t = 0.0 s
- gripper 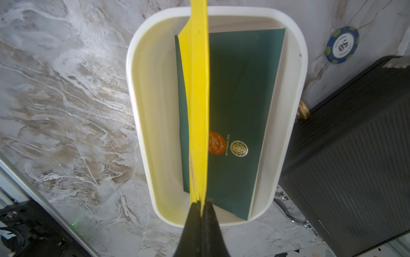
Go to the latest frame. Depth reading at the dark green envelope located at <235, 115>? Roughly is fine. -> 154 mm
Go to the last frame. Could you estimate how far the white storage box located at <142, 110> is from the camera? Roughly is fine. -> 143 mm
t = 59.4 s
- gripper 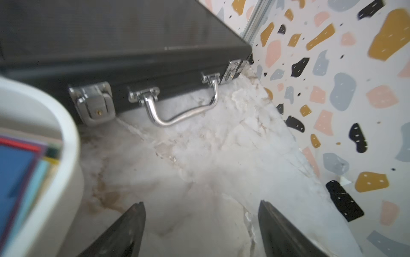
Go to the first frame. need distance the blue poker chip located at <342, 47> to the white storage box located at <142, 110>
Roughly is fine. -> 260 mm
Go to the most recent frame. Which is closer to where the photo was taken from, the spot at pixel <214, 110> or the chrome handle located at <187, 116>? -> The chrome handle located at <187, 116>
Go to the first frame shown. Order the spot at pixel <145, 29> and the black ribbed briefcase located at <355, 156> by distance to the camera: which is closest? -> The spot at pixel <145, 29>
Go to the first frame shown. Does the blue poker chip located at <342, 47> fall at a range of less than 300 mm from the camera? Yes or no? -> Yes
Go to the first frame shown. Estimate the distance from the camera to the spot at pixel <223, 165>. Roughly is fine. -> 185 mm
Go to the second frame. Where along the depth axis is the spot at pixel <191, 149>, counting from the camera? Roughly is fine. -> 172 mm
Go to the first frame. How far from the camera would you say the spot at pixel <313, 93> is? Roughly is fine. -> 209 mm
